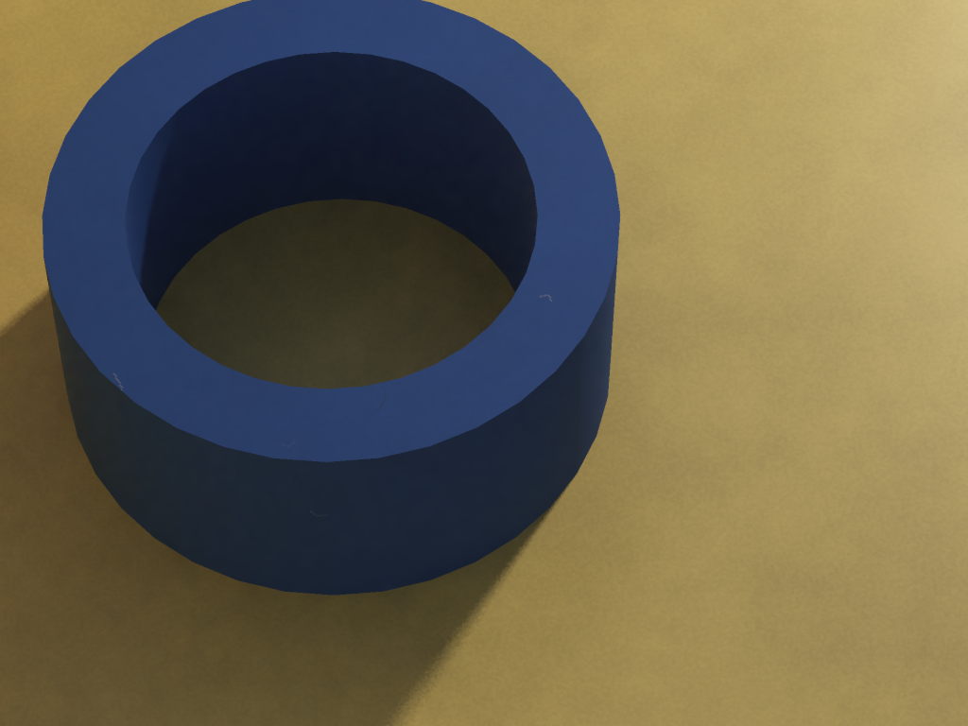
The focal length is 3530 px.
> What's the camera's distance to point (363, 471)? Measure in centimeters. Round it. Write numbers in words.
sixty-three centimetres
> Depth of point (94, 205) from the viewer? Measure in centimeters. Round it. Write numbers in words.
sixty-five centimetres
> What is the depth value of point (86, 116)? Measure in centimeters. Round it. Write numbers in words.
sixty-six centimetres
> Need depth of point (456, 162) from the camera. Measure in centimeters. Round it. Write numbers in words.
sixty-nine centimetres
